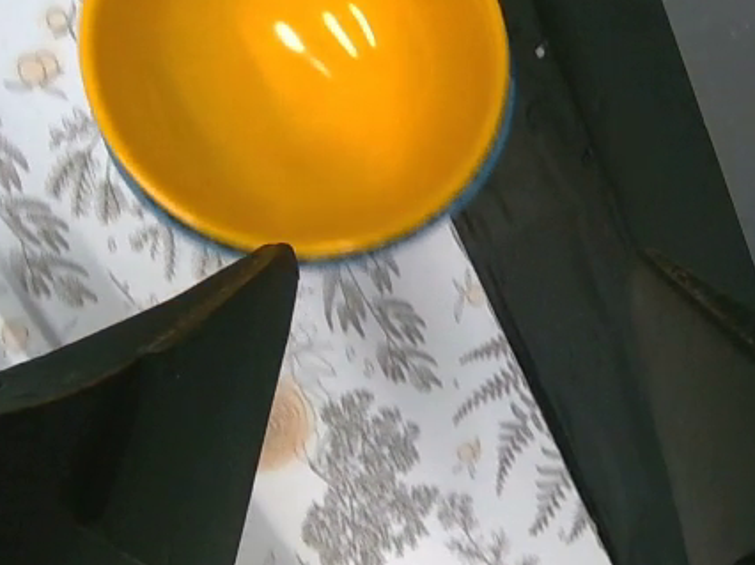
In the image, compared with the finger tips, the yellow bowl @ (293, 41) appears higher.
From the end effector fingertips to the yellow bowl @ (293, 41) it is 0.10 m.
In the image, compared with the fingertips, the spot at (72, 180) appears higher.
